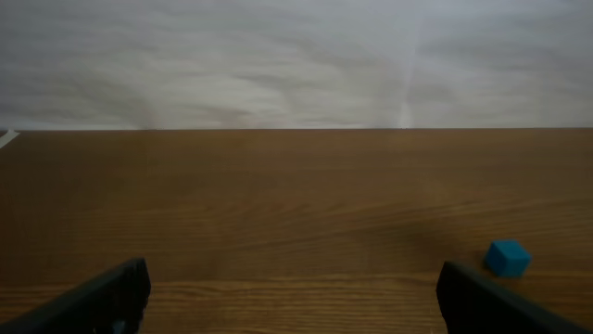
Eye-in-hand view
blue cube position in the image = (509, 258)
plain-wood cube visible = no
